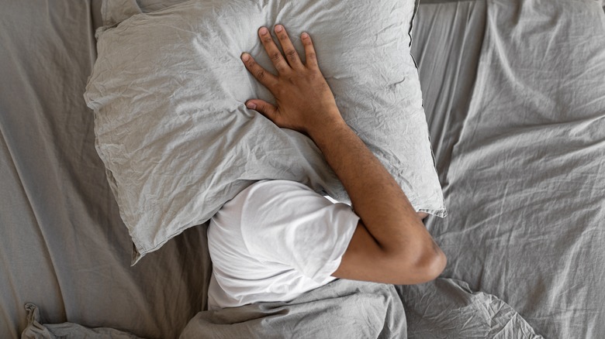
Prompt: Depth to the white t-shirt near (x=276, y=244), please. (in meters) Round it.
Response: 1.3 meters

